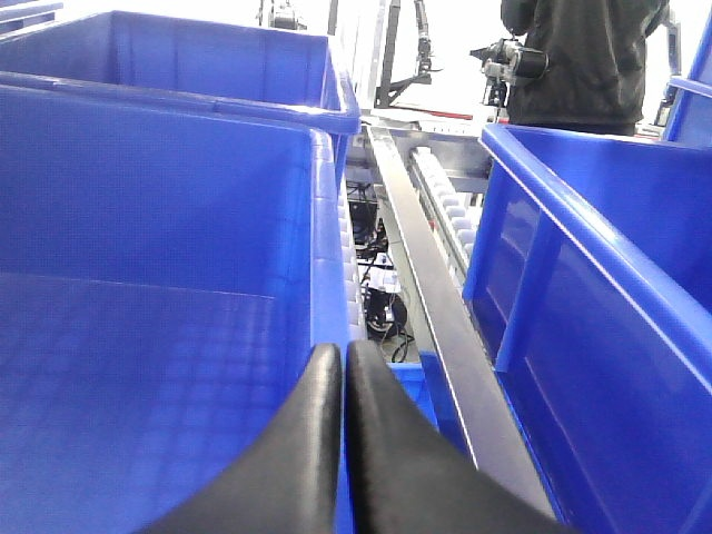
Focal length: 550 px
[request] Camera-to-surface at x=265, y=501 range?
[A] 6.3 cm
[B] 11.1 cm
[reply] A
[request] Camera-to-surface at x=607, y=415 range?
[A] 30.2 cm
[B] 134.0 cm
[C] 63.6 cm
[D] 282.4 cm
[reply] A
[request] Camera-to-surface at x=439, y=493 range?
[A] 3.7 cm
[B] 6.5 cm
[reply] B
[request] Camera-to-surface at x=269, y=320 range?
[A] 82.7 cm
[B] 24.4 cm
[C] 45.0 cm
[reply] C
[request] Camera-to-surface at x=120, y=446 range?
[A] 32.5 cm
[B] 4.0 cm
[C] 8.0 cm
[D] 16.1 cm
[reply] A
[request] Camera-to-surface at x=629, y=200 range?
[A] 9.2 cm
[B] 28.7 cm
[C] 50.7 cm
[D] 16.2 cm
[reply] C
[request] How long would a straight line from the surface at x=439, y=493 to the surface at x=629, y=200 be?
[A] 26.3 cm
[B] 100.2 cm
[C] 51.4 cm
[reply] C
